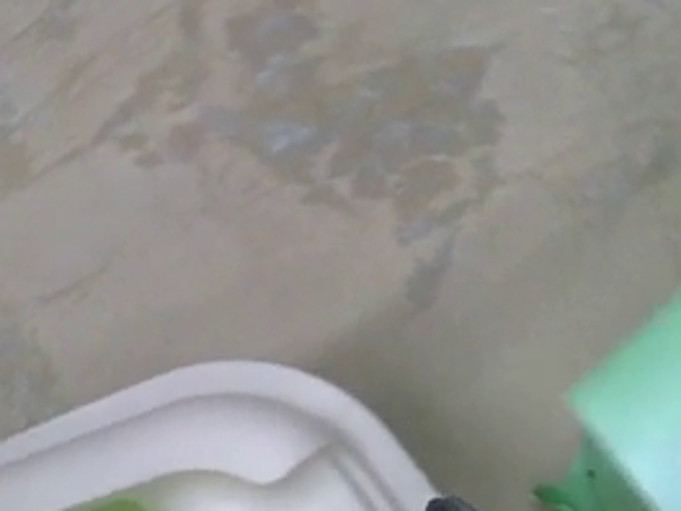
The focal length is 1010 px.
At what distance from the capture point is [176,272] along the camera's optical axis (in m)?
0.424

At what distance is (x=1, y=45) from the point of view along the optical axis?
18.85 inches

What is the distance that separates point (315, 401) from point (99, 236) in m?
0.168

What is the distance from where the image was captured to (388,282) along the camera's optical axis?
0.408 m

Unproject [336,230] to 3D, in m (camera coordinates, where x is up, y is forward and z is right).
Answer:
(0.009, 0.419, -0.002)

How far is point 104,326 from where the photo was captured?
1.380 feet

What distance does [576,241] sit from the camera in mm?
402

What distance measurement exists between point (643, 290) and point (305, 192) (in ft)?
0.459

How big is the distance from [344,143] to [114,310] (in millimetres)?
120

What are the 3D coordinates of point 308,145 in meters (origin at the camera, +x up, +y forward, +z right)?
(0.046, 0.435, -0.015)

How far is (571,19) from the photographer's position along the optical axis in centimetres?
43.6

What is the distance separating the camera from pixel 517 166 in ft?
1.368

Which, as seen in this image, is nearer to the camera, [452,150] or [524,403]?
[524,403]

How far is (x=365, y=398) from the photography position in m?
0.393

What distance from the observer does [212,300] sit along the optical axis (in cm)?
41.7

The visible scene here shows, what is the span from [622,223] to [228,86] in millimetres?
177

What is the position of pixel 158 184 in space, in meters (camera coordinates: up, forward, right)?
(0.031, 0.440, -0.080)

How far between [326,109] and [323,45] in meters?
0.031
